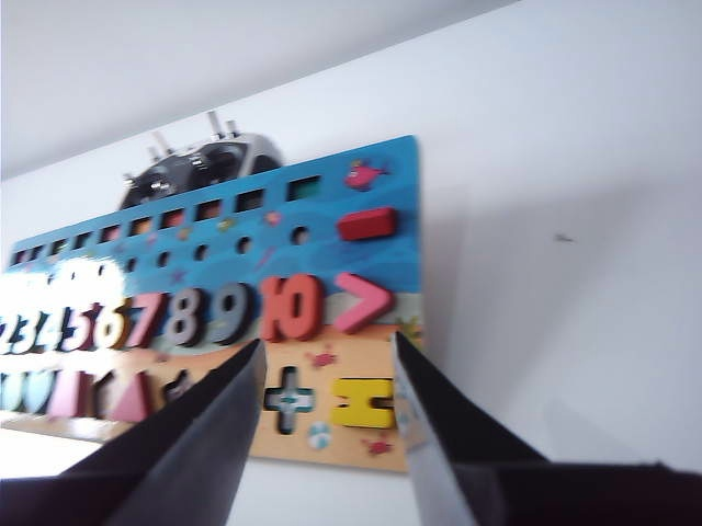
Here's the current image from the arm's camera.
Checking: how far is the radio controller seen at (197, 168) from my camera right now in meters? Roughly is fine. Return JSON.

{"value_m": 0.42}

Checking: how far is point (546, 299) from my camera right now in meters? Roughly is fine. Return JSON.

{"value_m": 0.25}

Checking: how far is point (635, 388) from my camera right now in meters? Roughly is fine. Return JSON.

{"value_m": 0.21}

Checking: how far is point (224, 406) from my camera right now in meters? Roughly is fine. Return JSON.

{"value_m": 0.09}

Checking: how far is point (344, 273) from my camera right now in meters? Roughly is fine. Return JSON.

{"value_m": 0.27}

